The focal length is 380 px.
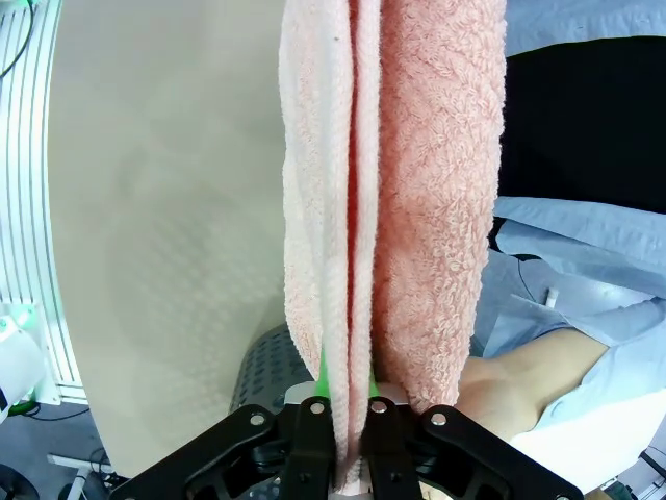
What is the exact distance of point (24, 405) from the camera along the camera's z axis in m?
0.571

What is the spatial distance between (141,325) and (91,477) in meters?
1.743

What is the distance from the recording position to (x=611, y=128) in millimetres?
305

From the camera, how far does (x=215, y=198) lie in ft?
1.525

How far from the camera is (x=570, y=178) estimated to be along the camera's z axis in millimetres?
367

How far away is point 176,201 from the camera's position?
455mm

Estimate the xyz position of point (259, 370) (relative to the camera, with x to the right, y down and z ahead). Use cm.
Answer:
(-8.5, 12.9, 40.9)

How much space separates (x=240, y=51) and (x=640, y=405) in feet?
4.618

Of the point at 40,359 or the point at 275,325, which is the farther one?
the point at 40,359

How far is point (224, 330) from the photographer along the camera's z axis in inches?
20.16

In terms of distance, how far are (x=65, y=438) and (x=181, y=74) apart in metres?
1.982

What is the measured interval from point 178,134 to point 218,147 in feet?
0.181

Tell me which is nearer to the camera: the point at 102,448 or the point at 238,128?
the point at 238,128

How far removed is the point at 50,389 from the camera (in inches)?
23.92

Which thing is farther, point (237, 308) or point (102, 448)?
point (102, 448)

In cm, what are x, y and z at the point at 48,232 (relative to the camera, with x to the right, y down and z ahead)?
(-52.7, -4.3, 55.1)

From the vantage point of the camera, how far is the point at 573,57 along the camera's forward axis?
1.086 feet
